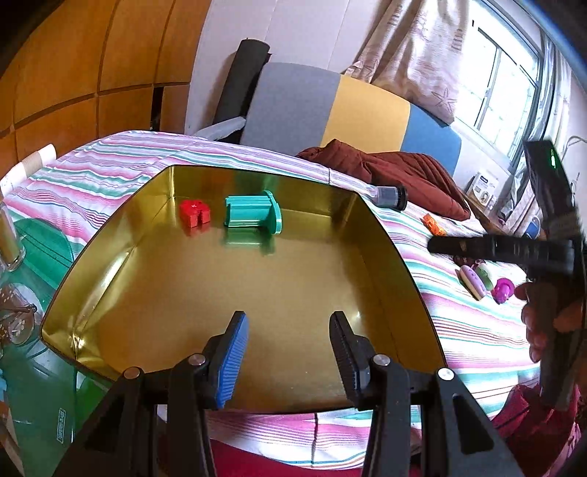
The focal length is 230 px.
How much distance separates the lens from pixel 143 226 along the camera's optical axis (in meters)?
0.219

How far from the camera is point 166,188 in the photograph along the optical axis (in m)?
0.263

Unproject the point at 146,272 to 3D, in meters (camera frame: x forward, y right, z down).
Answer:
(0.184, -0.135, 0.016)

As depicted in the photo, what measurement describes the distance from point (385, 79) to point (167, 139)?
3.577ft

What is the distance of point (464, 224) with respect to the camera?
1.944 feet

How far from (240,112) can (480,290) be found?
1.204 m

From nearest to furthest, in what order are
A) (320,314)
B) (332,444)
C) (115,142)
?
(332,444)
(320,314)
(115,142)

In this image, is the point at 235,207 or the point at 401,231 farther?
the point at 401,231

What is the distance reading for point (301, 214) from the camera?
320 mm

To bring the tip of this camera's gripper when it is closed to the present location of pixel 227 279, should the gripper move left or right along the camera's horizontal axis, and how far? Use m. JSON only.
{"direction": "left", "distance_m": 0.057}

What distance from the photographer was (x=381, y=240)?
0.777 ft

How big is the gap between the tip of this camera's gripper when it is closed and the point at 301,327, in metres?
0.059

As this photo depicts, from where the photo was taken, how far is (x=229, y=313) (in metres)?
0.177

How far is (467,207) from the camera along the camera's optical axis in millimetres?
521

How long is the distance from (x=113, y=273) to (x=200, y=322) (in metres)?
0.104

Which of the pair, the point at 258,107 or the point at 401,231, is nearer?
the point at 401,231

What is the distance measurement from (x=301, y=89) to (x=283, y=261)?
39.00 inches

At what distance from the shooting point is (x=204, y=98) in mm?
1093

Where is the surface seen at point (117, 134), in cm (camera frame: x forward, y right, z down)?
(48.8, -54.7, -38.9)

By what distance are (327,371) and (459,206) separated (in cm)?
64.3

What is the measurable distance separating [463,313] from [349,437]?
245mm

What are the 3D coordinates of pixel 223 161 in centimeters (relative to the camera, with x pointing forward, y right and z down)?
(42.2, -13.3, -19.3)

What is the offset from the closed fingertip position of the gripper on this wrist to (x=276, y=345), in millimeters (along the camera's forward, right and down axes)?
(35, -9, 35)

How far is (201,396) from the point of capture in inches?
2.41

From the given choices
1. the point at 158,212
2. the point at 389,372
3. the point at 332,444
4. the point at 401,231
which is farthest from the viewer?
the point at 401,231

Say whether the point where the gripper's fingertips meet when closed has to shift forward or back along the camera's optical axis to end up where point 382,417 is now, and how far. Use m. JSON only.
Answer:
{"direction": "back", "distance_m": 0.083}
